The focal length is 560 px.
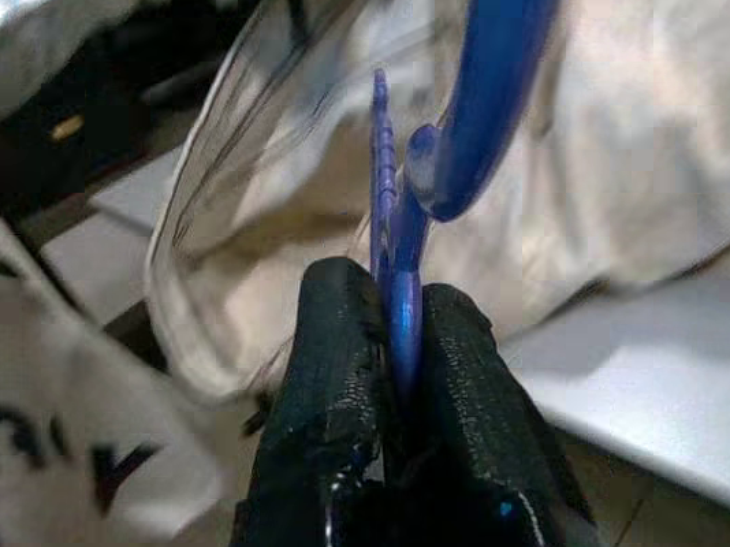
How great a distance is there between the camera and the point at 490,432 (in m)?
0.06

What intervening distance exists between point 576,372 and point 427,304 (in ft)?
0.71

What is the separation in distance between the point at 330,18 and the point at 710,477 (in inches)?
10.36

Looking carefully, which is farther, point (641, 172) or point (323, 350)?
point (641, 172)

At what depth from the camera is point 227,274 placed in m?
0.37

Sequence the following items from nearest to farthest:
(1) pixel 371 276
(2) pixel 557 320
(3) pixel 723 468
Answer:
(1) pixel 371 276
(3) pixel 723 468
(2) pixel 557 320

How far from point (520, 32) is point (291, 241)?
326 mm

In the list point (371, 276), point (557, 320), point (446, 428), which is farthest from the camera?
point (557, 320)

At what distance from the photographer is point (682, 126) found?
0.25 meters

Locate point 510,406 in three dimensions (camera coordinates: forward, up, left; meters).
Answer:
(0.066, -0.015, -0.017)

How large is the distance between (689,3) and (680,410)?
0.650ft

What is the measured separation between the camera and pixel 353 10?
27.5 cm

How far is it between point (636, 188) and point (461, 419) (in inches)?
9.35

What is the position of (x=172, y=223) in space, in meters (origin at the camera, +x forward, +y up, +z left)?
(0.322, 0.029, 0.114)

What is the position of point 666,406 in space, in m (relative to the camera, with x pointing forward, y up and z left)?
(0.251, -0.059, -0.132)

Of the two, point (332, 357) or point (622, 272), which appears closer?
point (332, 357)

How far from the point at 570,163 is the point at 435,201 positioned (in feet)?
0.83

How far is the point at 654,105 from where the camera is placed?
0.853 feet

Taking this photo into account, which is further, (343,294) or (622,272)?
(622,272)

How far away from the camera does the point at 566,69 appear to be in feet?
0.96

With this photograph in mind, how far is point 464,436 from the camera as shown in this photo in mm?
62

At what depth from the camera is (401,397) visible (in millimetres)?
74

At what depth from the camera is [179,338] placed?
32.6cm
